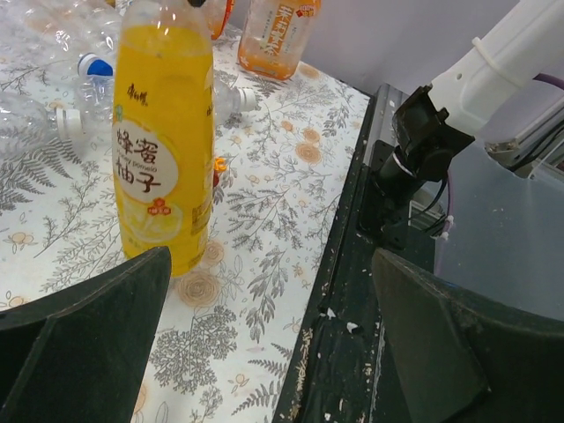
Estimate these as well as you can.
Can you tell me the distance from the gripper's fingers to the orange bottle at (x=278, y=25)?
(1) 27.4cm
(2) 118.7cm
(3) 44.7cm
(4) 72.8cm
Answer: 3
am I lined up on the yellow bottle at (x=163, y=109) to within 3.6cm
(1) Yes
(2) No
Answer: 2
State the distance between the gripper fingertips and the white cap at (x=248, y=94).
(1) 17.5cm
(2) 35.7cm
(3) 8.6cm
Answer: 2
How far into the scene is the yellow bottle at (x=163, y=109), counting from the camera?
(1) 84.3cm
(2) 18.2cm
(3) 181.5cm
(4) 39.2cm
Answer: 2
